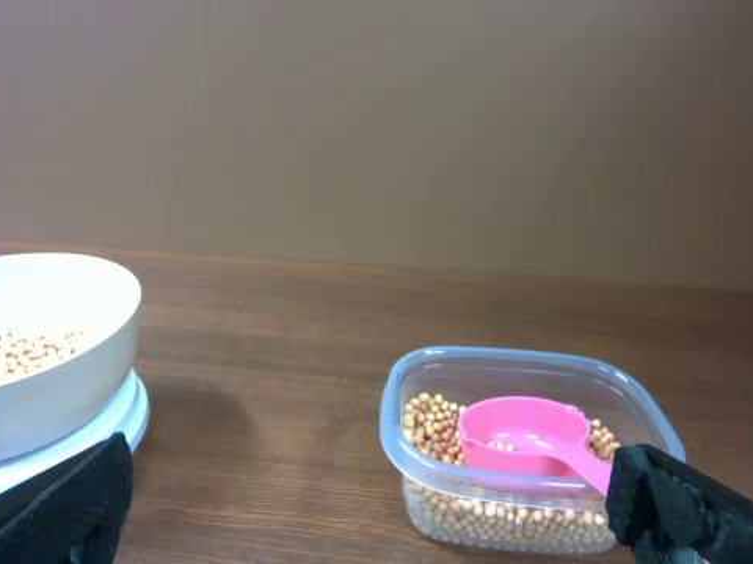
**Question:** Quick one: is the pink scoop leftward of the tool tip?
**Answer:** no

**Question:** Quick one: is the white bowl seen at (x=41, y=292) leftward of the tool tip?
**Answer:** yes

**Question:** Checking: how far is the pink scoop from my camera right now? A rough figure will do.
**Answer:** approximately 0.32 metres

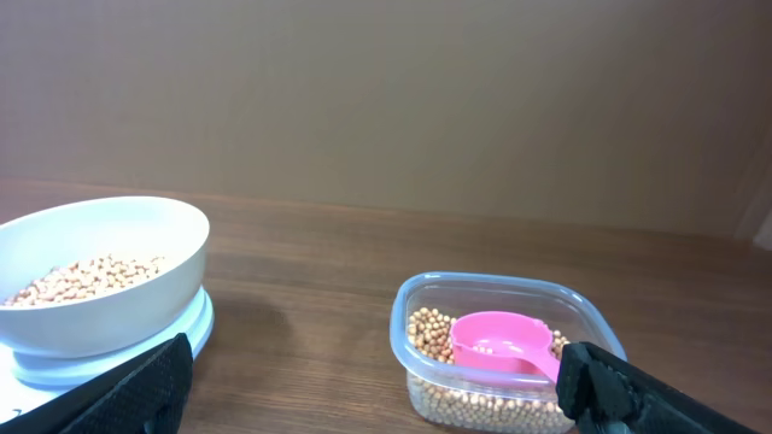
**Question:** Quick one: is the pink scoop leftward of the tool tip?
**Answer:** no

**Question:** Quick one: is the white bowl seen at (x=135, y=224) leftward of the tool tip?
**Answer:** yes

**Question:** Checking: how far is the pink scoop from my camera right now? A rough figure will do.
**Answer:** approximately 0.32 metres

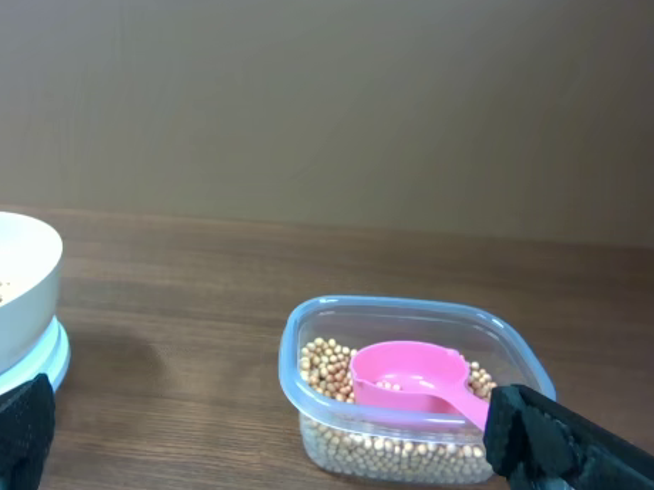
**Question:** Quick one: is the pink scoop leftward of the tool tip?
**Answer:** no

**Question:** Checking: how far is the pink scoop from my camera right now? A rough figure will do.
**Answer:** approximately 0.32 metres

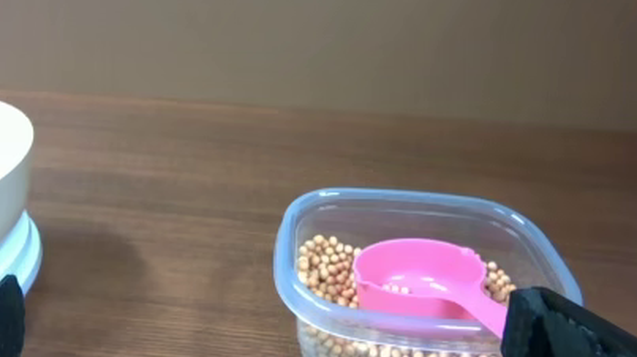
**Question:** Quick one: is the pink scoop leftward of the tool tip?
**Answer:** no

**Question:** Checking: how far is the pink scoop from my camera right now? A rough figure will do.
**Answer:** approximately 0.32 metres

